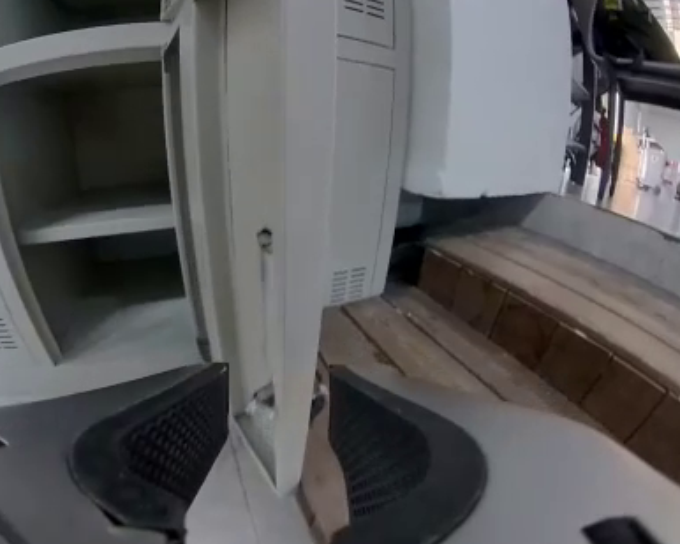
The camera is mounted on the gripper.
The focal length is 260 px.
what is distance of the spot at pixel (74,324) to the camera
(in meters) About 0.346 meters.
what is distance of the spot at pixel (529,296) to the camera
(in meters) About 0.372 meters.
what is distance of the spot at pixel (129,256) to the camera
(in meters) About 0.547 meters.
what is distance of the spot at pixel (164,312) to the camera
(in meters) About 0.438 meters.
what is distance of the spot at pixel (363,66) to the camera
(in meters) About 0.310 meters.
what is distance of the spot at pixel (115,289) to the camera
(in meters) About 0.456 meters.
